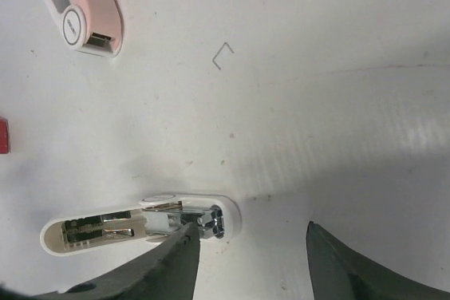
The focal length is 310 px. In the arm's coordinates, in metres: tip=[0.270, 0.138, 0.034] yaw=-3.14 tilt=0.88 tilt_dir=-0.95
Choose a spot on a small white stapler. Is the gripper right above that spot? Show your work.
Small white stapler: at (89, 24)
Spot straight below the gripper: (274, 221)
Offset right in the picture ≈ -0.118 m
Offset up in the picture ≈ 0.111 m
Picture right, in the arm's axes = (cos(yaw), sin(yaw)) = (cos(-3.14), sin(-3.14)) = (-1.000, -0.002)
Picture up, in the arm's axes = (-sin(yaw), cos(yaw)) = (0.002, -1.000)
Move = offset right × picture right + offset up × picture up = -0.118 × (-1.000, -0.002) + 0.111 × (0.002, -1.000) = (0.118, -0.111) m
Goal = tip + move = (0.270, 0.138) + (0.118, -0.111) = (0.388, 0.027) m
Distance to move = √(0.118² + (-0.111)²) = 0.162 m
Lined up (within 0.02 m)? 0.162 ≥ 0.02, so no
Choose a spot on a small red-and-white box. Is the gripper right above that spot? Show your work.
Small red-and-white box: at (4, 127)
Spot straight below the gripper: (274, 221)
Offset right in the picture ≈ -0.351 m
Offset up in the picture ≈ 0.051 m
Picture right, in the arm's axes = (cos(yaw), sin(yaw)) = (cos(-3.14), sin(-3.14)) = (-1.000, -0.002)
Picture up, in the arm's axes = (-sin(yaw), cos(yaw)) = (0.002, -1.000)
Move = offset right × picture right + offset up × picture up = -0.351 × (-1.000, -0.002) + 0.051 × (0.002, -1.000) = (0.351, -0.050) m
Goal = tip + move = (0.270, 0.138) + (0.351, -0.050) = (0.621, 0.088) m
Distance to move = √(0.351² + (-0.050)²) = 0.355 m
Lined up (within 0.02 m)? 0.355 ≥ 0.02, so no
